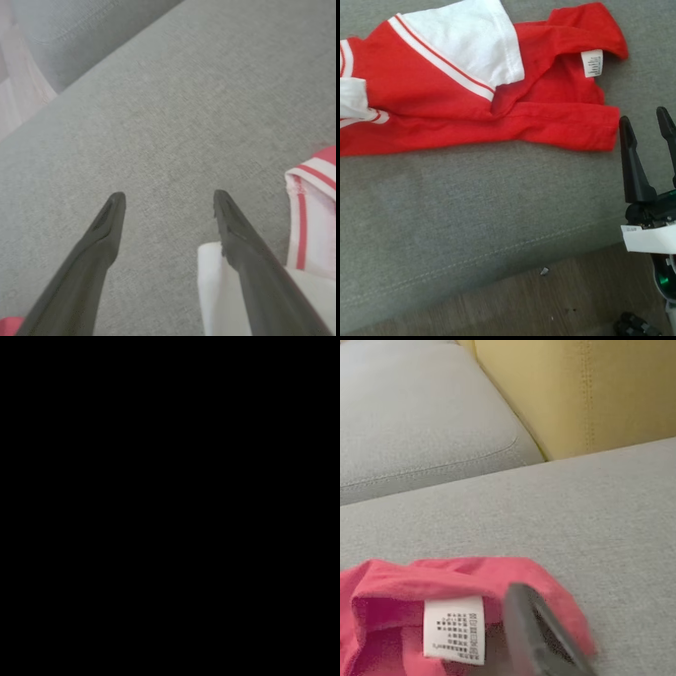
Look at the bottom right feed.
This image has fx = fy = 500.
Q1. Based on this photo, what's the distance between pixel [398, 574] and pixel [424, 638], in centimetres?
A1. Somewhere around 3.5 cm.

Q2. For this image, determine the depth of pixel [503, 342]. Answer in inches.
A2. It's roughly 37.6 in from the lens.

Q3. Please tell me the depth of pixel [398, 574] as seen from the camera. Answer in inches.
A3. Estimated at 8.8 in.

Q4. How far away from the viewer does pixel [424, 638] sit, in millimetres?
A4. Depth: 203 mm.

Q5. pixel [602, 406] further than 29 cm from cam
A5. Yep

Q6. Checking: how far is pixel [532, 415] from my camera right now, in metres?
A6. The camera is 0.786 m from pixel [532, 415].

